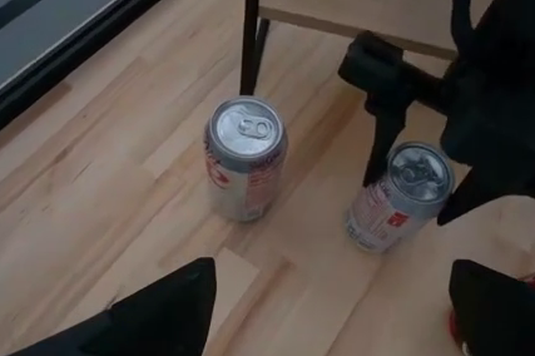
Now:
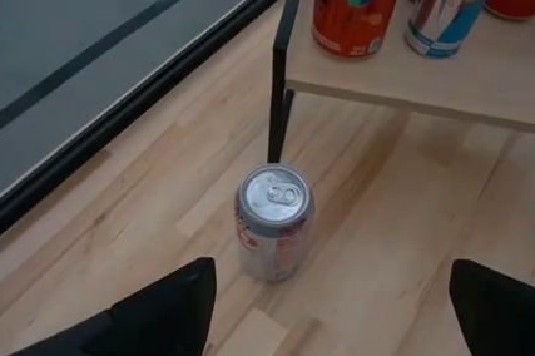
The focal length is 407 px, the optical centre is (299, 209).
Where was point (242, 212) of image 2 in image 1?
[212, 145]
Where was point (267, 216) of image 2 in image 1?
[238, 149]
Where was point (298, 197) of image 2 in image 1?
[271, 131]
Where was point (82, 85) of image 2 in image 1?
[40, 20]
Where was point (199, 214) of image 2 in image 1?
[168, 153]
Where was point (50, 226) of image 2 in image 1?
[8, 161]
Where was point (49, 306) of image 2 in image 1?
[10, 244]
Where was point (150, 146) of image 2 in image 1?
[115, 79]
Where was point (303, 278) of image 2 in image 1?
[275, 219]
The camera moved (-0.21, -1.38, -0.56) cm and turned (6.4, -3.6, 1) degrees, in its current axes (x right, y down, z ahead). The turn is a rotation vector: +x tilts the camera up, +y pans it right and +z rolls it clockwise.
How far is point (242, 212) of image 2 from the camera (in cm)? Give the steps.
Same point in image 1: (212, 145)
Lens distortion: small
Without the rotation = (212, 145) rotated by (-6.4, 3.6, -1) degrees = (239, 193)
Disparity in y = 193 - 212 = -19 px
Pixels from centre = 193 - 209 = -16 px
Depth = (focal length · move down - pixels from centre · move ahead) / disparity = (407 · (-1.38) - (-16) · (-0.56)) / (-19) = (-561.66 - 8.96) / (-19) = -570.62 / (-19) = 30.0 cm
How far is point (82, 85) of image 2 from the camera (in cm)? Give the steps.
Same point in image 1: (40, 20)
Lens distortion: small
Without the rotation = (40, 20) rotated by (-6.4, 3.6, -1) degrees = (82, 82)
Disparity in y = 82 - 85 = -3 px, too small to triangulate
Depth ≈ 162.2 cm
